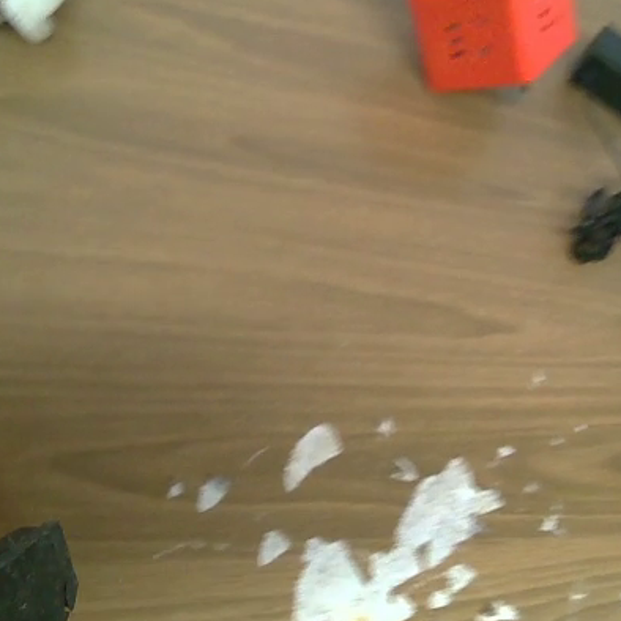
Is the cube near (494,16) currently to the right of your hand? yes
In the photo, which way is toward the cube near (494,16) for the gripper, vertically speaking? up
